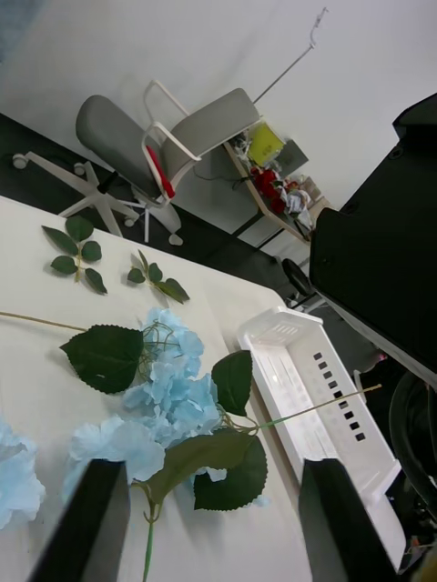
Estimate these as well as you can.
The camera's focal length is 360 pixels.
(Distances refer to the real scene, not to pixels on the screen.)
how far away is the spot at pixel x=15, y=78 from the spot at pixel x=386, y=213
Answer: It comes to 210.0cm.
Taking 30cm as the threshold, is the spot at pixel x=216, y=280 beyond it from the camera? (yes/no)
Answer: yes
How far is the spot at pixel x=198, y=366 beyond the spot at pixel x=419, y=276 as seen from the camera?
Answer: It's 40.0cm farther away.
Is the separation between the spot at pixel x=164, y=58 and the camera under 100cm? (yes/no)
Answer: no
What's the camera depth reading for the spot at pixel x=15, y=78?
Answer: Estimated at 165.8cm.
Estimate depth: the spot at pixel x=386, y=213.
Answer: 8.3cm, roughly.
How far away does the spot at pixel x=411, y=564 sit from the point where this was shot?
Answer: The depth is 91.7cm.
